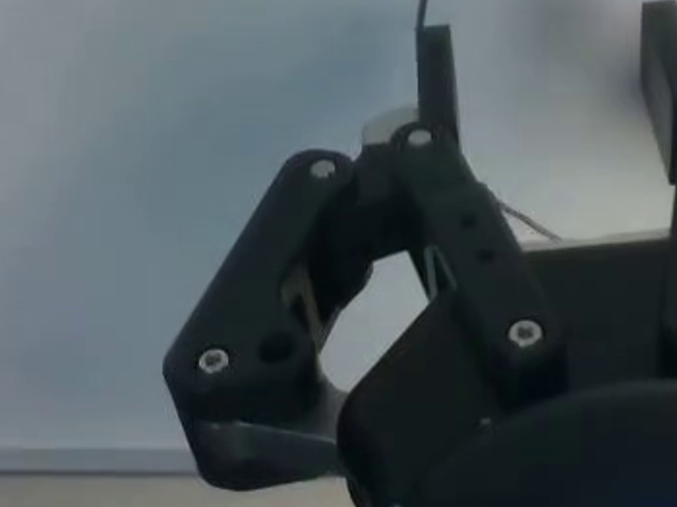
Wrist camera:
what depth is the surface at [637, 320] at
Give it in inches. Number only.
5.8
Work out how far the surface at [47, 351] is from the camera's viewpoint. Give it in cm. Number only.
39.4
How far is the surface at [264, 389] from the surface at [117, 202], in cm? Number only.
19.8
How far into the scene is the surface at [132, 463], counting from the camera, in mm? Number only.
430
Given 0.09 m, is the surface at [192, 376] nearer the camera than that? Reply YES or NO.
NO
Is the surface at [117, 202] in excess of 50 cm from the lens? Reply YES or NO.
NO
